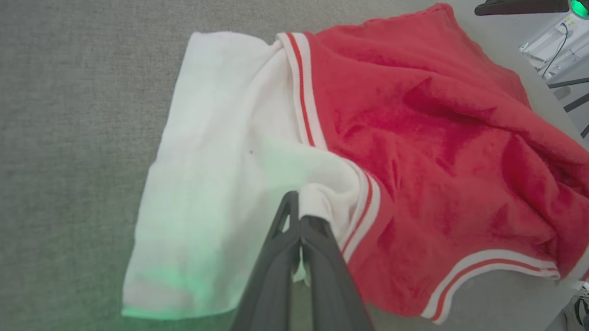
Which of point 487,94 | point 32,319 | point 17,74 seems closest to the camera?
point 32,319

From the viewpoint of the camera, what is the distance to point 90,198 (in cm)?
10.8

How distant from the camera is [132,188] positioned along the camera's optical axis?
0.115 meters

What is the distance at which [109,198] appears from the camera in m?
0.110

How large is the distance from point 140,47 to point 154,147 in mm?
65

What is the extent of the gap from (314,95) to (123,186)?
11.4cm

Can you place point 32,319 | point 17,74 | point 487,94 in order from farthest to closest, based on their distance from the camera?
point 487,94
point 17,74
point 32,319

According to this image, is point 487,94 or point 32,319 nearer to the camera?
point 32,319

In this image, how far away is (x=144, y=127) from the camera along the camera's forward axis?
0.125 metres

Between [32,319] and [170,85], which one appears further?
[170,85]

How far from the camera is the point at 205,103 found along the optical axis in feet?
0.442

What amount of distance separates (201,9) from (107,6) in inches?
2.16

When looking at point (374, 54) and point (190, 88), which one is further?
point (374, 54)

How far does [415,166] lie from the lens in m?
0.175

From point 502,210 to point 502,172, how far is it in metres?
0.039

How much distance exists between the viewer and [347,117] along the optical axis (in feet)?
0.560

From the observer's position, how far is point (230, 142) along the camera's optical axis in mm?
128

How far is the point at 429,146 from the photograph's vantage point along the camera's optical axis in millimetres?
197

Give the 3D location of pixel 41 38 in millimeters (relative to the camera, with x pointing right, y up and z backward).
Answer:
(-131, 66, -127)

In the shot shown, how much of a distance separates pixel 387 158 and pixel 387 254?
0.060 meters

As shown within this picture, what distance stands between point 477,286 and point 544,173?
12.2 cm

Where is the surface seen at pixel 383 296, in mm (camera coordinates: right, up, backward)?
(52, -76, -148)

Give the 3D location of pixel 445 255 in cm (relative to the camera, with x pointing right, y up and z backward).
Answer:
(10.1, -6.1, -16.8)
